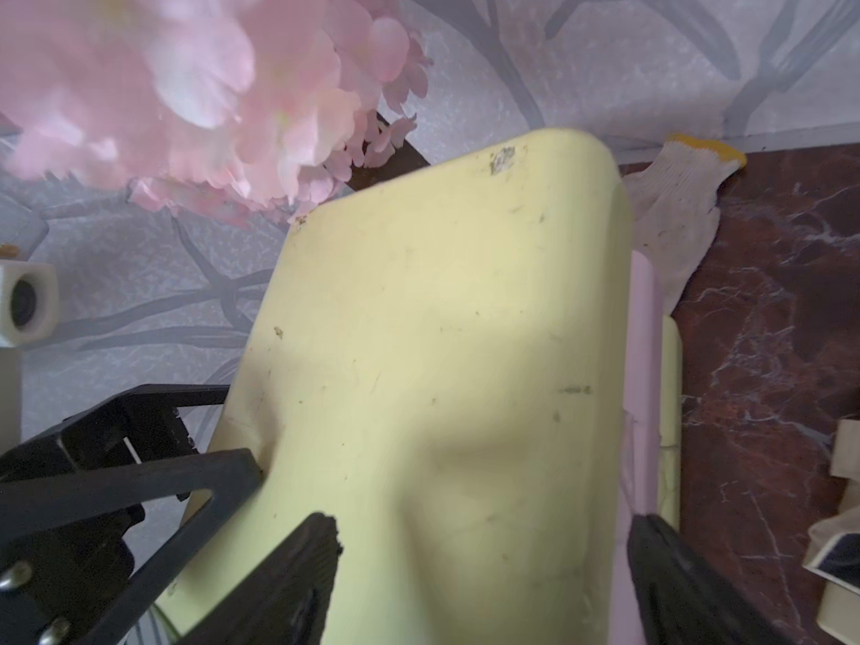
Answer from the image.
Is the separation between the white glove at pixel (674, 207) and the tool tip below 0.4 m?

yes

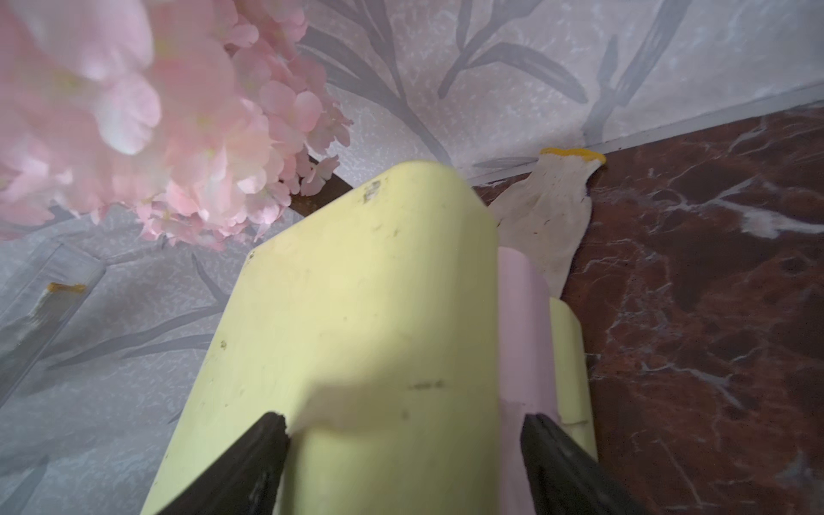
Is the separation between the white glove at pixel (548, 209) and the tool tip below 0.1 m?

no

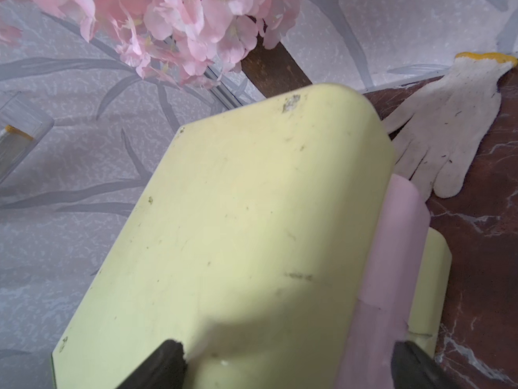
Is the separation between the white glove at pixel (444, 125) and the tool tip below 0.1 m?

no

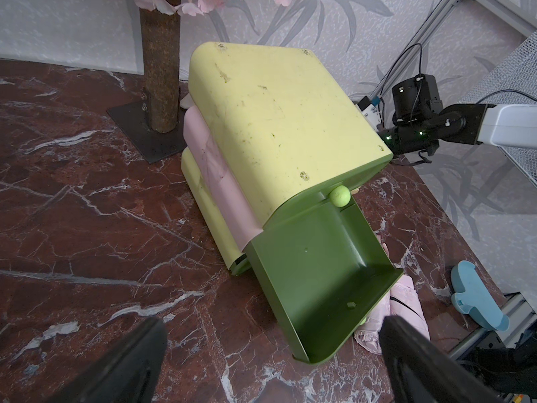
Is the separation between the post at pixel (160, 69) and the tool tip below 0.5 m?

yes

